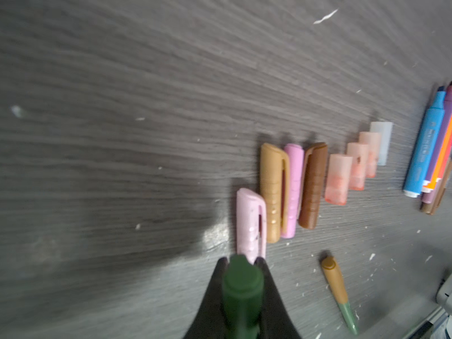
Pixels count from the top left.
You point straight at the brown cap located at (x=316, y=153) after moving 5 centimeters right and 3 centimeters up.
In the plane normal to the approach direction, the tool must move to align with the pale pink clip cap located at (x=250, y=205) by 1 centimeter right and 2 centimeters up.
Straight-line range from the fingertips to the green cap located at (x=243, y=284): 3 centimeters.
